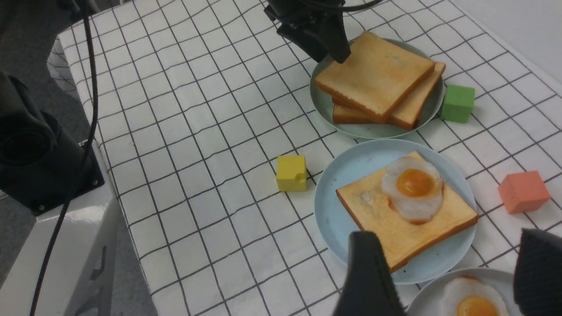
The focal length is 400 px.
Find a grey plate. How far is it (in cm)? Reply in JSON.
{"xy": [360, 131], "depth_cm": 55.4}
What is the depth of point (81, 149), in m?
0.540
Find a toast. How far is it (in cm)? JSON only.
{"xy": [371, 81], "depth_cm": 53.0}
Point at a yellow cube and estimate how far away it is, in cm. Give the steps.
Pixel: (291, 163)
Edges: (291, 156), (291, 191)
Size in pixels = 191 − 156 = 35 px
Actual size ≈ 4.5 cm
Depth = focal length × actual size ÷ size in pixels = 400 × 4.5 ÷ 35 = 51.4 cm
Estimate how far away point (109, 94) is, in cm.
63.7
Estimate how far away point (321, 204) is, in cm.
49.6
